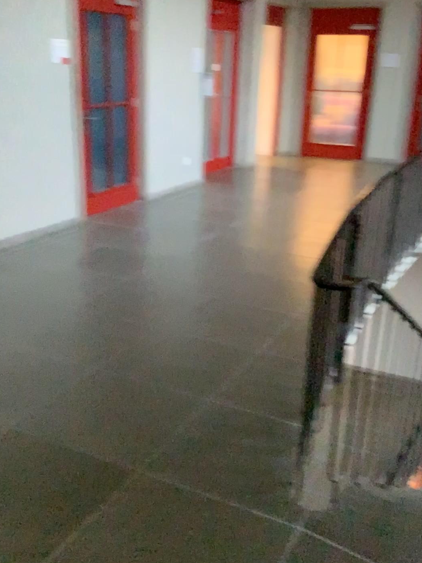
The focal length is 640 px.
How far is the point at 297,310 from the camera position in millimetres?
4392

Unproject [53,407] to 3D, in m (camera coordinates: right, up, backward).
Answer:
(-0.76, -0.61, -3.08)

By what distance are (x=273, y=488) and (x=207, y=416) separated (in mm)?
602

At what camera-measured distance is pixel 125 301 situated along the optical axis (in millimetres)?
4418

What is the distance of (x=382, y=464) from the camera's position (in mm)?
2857

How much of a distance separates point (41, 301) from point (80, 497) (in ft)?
6.94

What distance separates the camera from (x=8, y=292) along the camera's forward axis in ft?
14.6

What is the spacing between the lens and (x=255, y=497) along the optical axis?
250 centimetres

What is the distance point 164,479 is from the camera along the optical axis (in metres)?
2.59

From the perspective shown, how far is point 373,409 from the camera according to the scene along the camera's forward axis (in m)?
3.10

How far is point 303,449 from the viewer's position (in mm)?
2754

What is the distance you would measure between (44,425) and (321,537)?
1.34 m

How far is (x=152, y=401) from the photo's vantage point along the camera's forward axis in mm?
3186

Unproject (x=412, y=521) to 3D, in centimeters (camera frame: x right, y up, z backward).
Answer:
(76, -90, -243)

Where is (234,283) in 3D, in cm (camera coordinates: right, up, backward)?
(17, -2, -484)
